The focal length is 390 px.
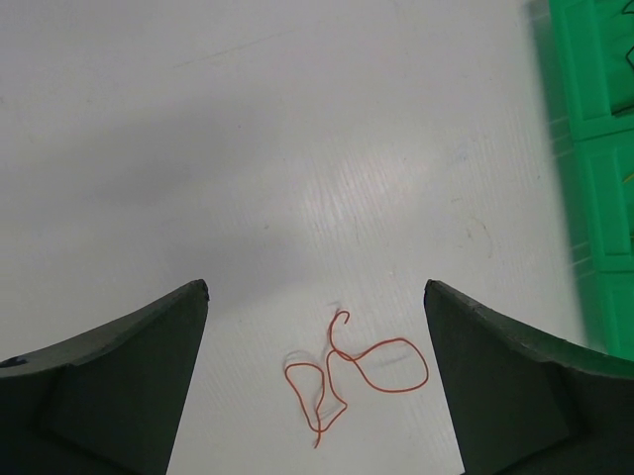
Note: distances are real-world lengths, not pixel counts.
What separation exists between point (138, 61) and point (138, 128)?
49 mm

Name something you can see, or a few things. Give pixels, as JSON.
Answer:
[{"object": "red wire", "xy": [326, 375]}]

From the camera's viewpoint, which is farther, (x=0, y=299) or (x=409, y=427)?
(x=409, y=427)

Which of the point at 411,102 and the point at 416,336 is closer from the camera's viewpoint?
the point at 411,102

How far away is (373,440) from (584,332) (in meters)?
0.24

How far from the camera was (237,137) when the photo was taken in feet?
1.01

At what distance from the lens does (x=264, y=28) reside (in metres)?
0.30

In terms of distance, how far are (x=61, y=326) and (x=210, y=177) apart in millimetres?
167

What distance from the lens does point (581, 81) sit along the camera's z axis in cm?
31.5

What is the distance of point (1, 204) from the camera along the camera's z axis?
28.7cm

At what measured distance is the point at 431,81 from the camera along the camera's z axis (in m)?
0.33

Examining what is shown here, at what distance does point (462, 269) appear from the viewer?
0.36 meters

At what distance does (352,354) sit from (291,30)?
278 millimetres

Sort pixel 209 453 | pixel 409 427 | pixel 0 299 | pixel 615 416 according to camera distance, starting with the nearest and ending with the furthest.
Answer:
pixel 615 416 → pixel 0 299 → pixel 209 453 → pixel 409 427

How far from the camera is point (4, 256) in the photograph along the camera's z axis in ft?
0.96

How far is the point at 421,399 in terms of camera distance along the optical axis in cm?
37.1

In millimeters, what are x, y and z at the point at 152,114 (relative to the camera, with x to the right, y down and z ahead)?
(-129, -99, 297)

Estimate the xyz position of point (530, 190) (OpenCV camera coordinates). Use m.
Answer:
(0.197, -0.050, 0.360)
